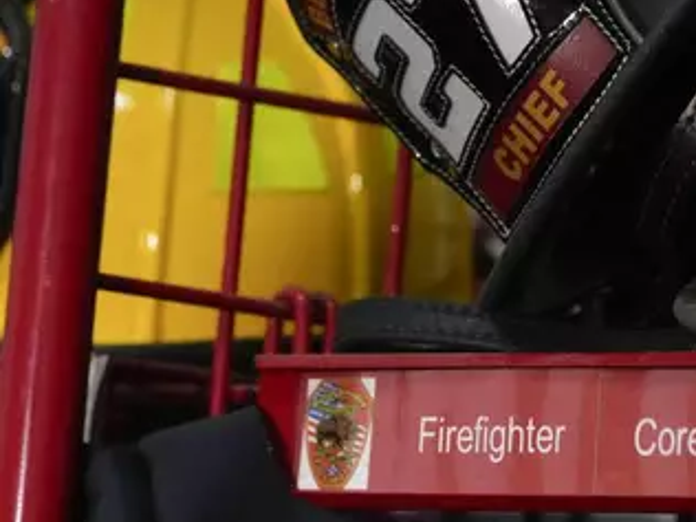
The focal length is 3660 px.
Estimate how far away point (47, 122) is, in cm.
132.9
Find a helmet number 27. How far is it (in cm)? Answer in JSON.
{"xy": [417, 47], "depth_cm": 130.0}
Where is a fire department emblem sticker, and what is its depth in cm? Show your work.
Position in the image: (338, 435)
Edge pixels: (329, 490), (344, 379)
Size in the image = sqrt((344 - 329)**2 + (490 - 379)**2) = 112 px
Real size ~ 3.8 cm
Depth = focal length * real size / size in the image = 3660 * 3.8 / 112 = 124.2 cm
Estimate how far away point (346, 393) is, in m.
1.251
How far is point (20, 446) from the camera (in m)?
1.298
